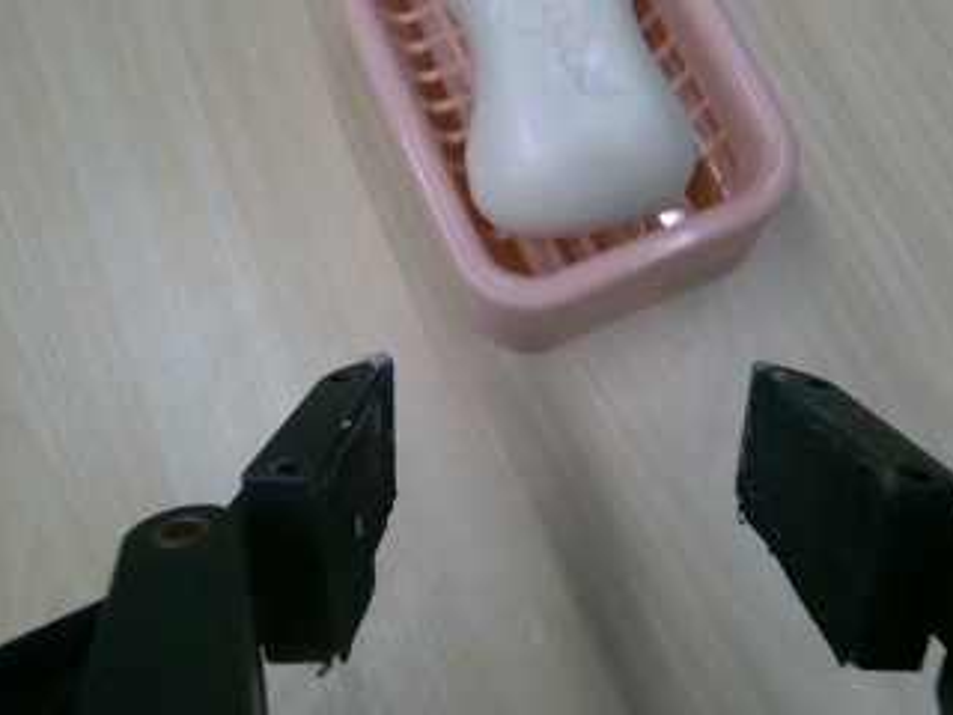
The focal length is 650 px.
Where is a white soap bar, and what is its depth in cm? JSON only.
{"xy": [582, 141], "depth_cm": 13.4}
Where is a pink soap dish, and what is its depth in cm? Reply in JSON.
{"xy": [546, 290], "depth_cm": 14.1}
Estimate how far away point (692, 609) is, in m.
0.158
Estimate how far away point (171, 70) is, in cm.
19.5
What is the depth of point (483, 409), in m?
0.170
